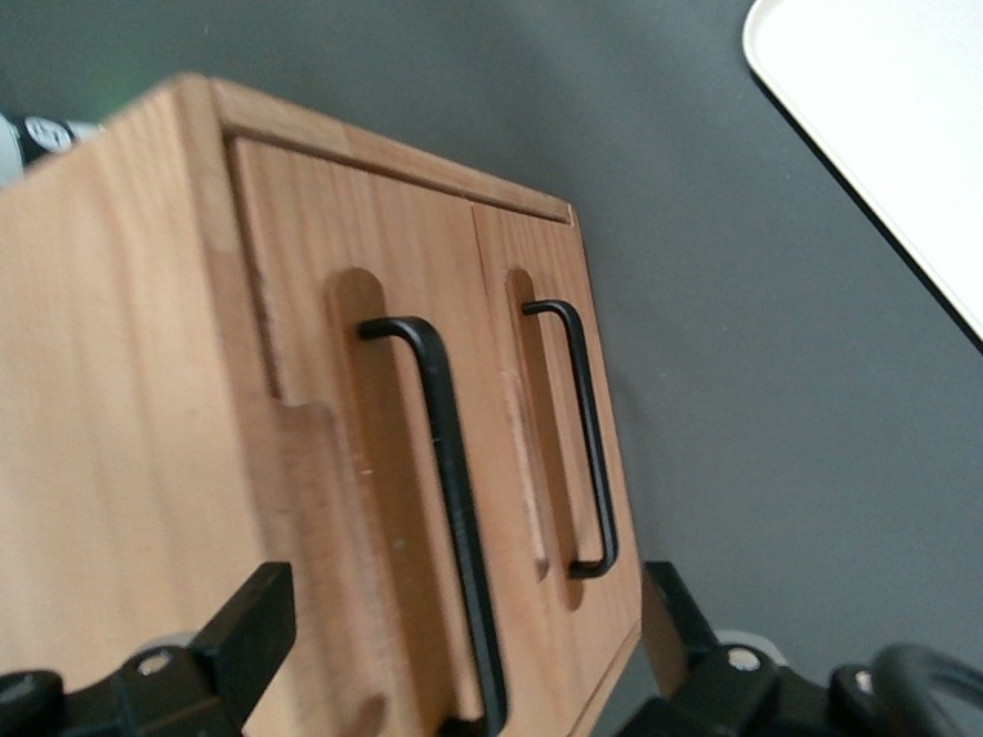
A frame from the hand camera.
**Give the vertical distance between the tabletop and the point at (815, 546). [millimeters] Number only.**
0

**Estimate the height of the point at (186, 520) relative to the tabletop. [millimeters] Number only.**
330

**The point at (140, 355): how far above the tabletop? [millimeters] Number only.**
330

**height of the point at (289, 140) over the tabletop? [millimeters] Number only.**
286

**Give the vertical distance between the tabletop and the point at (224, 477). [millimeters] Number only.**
330

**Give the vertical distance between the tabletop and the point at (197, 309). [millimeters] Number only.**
330

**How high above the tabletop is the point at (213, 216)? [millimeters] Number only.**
323

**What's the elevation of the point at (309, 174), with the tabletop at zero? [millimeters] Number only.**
280

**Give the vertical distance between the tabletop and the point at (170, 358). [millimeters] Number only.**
330

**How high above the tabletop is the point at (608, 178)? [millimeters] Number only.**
0

